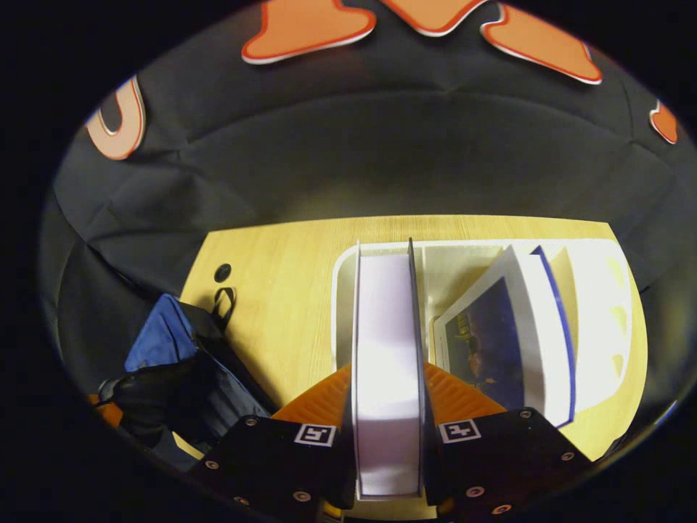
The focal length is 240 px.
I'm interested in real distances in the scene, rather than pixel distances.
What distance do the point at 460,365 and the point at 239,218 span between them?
0.501 metres

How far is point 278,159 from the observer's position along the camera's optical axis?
27.4 centimetres

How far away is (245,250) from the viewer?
500mm

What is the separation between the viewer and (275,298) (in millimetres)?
423

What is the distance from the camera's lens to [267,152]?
0.841 ft

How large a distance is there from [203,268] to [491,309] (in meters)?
0.591

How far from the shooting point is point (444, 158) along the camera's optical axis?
247 millimetres

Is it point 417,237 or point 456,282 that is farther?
point 417,237

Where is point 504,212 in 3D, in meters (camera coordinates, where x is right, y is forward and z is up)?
(0.298, 0.365, 0.112)

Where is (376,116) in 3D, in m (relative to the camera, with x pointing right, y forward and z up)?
(0.023, 0.195, 0.171)

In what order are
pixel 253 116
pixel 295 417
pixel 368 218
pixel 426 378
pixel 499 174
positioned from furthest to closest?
1. pixel 368 218
2. pixel 499 174
3. pixel 253 116
4. pixel 426 378
5. pixel 295 417

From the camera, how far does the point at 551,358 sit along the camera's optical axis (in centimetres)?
9.2

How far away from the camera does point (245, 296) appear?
43.8 cm

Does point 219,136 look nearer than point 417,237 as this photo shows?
Yes

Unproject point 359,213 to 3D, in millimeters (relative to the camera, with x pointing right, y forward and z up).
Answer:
(21, 441, 105)

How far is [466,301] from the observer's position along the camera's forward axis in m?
0.223

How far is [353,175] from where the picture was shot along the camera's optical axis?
0.309 meters

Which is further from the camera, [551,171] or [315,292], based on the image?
[315,292]

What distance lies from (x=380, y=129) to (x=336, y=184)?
13.8 cm

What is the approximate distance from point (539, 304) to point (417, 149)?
0.753 ft

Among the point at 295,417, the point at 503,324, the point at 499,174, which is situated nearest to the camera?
the point at 295,417

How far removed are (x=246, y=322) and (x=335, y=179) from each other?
33.6 centimetres

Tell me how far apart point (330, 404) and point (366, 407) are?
0.021m
